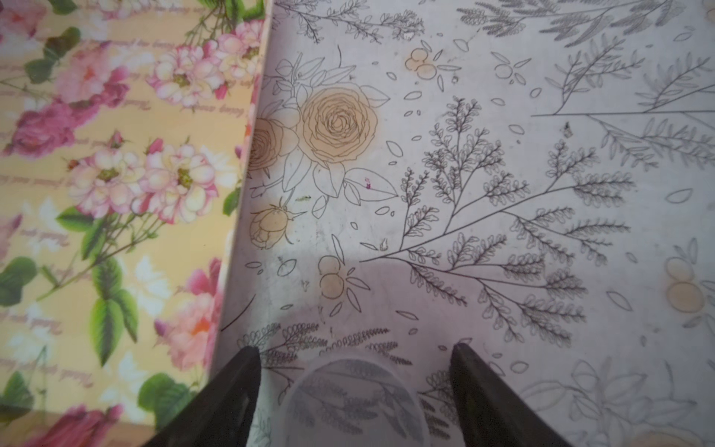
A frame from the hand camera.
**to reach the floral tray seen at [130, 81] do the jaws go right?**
No.

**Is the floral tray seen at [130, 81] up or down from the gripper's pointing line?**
up

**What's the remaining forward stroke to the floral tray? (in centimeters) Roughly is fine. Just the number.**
8

